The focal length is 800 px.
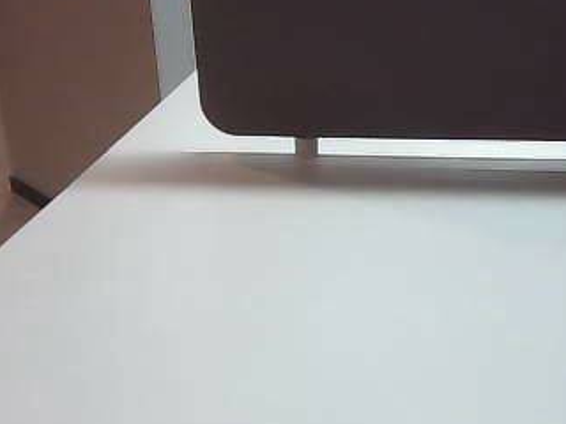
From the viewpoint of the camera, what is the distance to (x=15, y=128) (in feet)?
7.978

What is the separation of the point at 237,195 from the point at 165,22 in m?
1.125

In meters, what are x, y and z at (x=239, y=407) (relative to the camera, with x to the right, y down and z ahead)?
(-0.023, 0.102, 0.415)

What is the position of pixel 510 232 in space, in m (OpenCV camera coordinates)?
(0.179, 0.015, 0.623)

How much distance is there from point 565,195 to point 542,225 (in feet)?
0.265

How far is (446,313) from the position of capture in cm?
50.0

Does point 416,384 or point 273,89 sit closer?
point 416,384

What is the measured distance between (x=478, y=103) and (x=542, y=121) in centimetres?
6.2

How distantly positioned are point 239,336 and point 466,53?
1.254 ft

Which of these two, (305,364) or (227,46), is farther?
(227,46)

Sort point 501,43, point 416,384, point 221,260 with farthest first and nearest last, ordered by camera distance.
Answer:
point 501,43 → point 221,260 → point 416,384

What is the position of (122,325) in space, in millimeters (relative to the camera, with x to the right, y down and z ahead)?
(-99, 71, 503)

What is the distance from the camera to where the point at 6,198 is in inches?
106.46

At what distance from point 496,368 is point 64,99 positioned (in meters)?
1.874

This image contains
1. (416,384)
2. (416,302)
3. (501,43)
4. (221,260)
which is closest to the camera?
(416,384)

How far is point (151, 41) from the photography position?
1766 millimetres

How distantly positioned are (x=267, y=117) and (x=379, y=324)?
345 millimetres

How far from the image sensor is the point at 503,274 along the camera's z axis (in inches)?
21.68

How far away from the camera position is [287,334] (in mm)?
484

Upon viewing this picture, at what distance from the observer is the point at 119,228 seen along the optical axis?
2.158ft

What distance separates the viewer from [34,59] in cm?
220.3

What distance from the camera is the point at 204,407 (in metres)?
0.416

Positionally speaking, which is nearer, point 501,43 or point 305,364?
point 305,364
